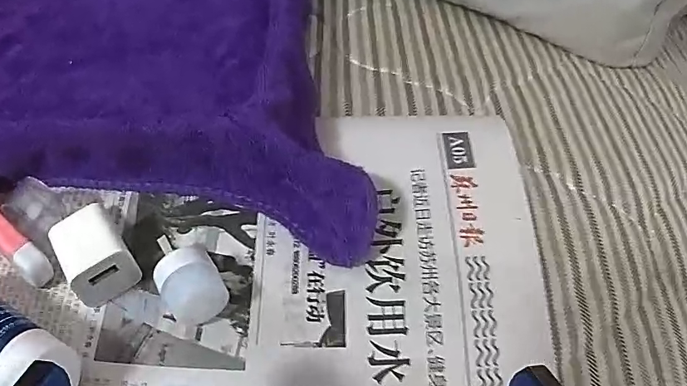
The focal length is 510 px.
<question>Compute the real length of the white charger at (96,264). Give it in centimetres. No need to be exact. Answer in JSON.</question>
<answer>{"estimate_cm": 4}</answer>
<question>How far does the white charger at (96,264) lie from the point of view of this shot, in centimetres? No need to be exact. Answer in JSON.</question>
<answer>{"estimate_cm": 18}</answer>
